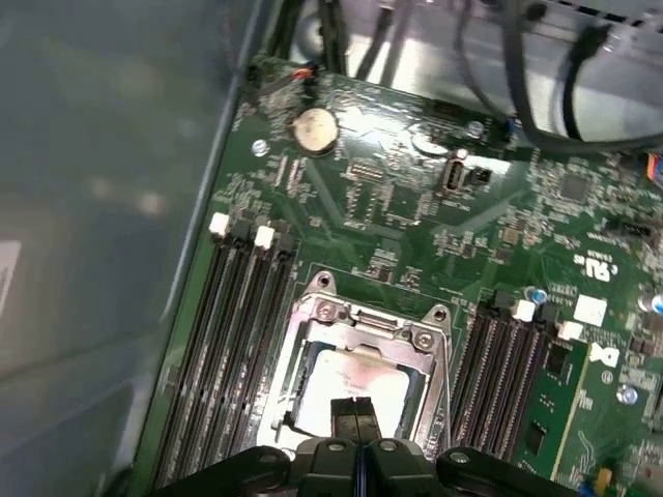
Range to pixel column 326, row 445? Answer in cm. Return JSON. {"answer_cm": 11.0}
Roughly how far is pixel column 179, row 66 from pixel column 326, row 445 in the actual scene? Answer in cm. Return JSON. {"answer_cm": 13.0}
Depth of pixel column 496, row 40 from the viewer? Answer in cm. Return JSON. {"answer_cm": 20.5}
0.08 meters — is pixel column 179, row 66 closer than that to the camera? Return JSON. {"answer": false}
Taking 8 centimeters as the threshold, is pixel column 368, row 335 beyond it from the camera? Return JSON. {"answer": true}
